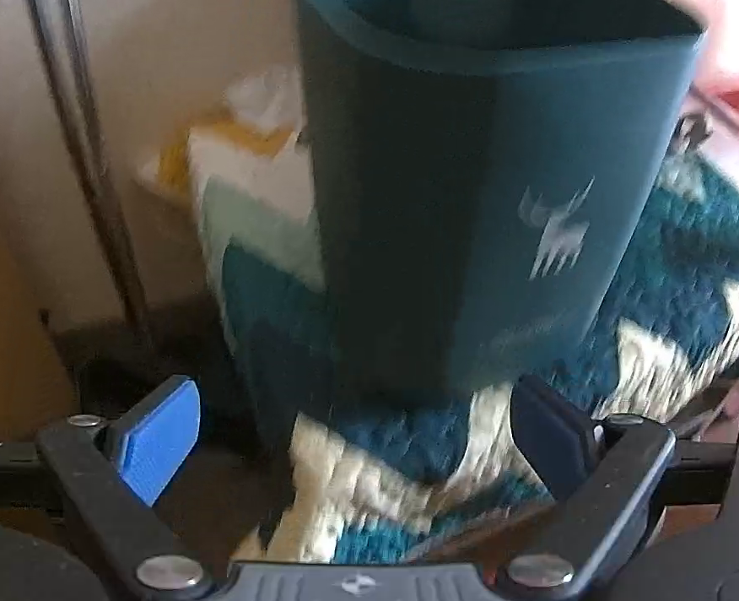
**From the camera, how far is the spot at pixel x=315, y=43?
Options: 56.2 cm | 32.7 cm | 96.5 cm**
32.7 cm

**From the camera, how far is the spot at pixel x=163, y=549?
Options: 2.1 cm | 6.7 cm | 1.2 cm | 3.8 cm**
6.7 cm

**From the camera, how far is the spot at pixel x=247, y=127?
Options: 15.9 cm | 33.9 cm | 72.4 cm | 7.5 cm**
72.4 cm

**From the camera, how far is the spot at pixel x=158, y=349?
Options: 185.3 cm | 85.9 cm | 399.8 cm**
85.9 cm

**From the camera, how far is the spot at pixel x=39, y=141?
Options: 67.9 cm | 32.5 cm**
67.9 cm

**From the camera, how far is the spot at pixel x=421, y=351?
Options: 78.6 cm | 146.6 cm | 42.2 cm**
42.2 cm

